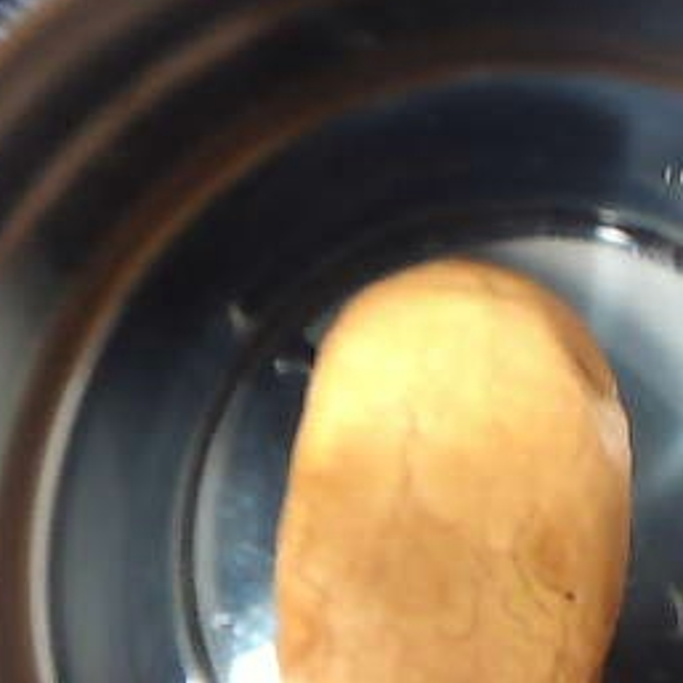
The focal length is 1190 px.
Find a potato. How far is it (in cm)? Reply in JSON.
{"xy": [453, 530], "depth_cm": 16.4}
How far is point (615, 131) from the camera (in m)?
0.229
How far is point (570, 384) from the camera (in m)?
0.173
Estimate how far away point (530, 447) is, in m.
0.167
